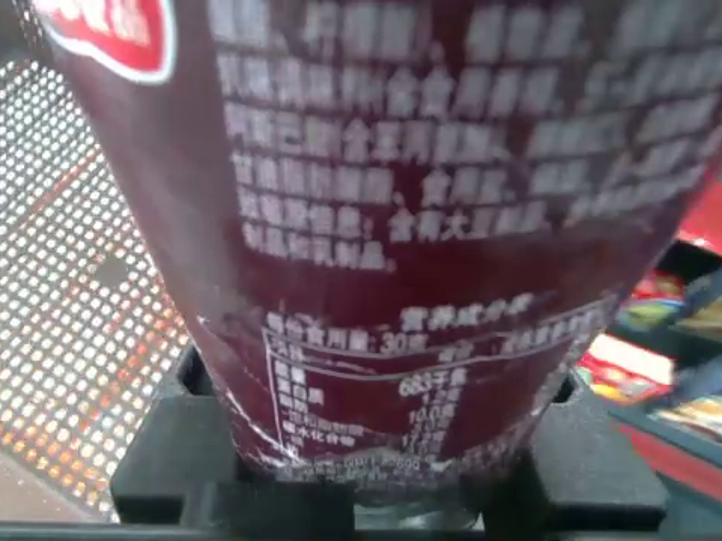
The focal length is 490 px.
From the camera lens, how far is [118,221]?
39.2 cm

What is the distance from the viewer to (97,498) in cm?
32.1

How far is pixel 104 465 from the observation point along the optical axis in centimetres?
33.1

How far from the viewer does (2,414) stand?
33.0cm

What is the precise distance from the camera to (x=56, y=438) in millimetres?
332

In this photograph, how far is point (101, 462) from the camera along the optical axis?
0.330m

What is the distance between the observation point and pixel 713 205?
32.2 cm

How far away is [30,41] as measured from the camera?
0.416 m
